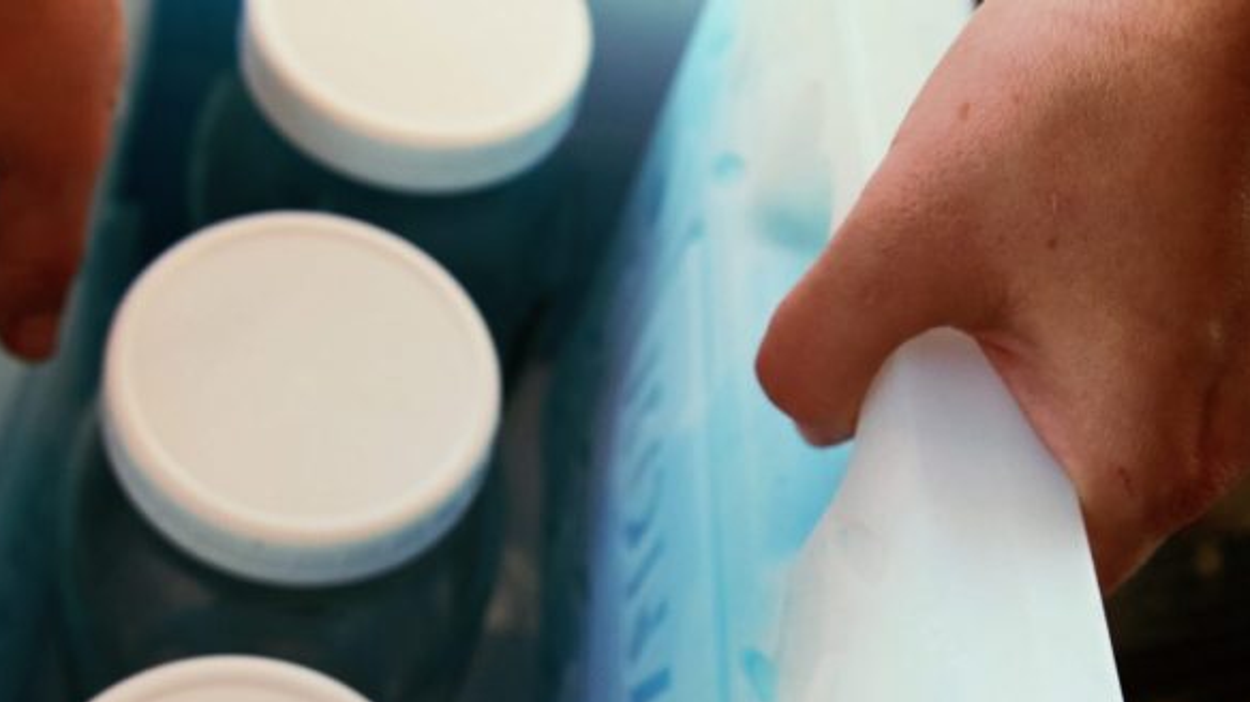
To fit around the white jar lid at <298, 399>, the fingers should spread 7.4 centimeters.
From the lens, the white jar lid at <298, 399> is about 48.9 centimeters away.
